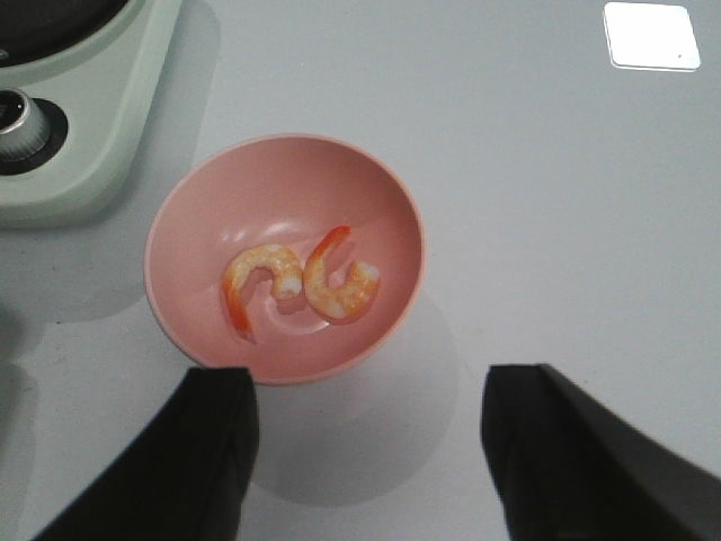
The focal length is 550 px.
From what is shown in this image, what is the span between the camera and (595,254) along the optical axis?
0.33 meters

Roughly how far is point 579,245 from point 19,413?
327 mm

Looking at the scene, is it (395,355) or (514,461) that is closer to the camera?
(514,461)

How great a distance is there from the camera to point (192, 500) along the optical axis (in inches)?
3.18

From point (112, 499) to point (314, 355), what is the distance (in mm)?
211

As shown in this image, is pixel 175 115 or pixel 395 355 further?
pixel 175 115

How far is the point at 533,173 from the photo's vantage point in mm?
360

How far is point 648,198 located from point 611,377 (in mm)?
122

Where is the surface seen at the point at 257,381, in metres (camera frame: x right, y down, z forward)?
(-0.043, 0.053, 0.240)

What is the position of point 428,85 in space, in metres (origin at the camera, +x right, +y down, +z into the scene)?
(0.051, -0.122, 0.394)

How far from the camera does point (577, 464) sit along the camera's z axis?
8.4cm

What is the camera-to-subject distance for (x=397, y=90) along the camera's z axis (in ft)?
1.29

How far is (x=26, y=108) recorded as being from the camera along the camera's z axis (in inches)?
11.10

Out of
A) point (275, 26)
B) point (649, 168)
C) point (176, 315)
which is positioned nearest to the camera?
point (176, 315)

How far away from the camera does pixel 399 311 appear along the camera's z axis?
0.26 metres

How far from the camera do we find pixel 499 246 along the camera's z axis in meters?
0.34

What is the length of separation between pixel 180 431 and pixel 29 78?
0.30 metres

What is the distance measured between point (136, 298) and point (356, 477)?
0.523ft

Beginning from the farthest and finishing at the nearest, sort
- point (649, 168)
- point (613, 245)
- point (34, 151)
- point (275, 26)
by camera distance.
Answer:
point (275, 26), point (649, 168), point (613, 245), point (34, 151)

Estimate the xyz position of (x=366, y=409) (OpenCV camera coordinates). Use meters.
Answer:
(0.005, 0.081, 0.294)

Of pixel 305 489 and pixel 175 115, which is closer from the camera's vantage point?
pixel 305 489

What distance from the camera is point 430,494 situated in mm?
277

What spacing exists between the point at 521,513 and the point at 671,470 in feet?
0.08
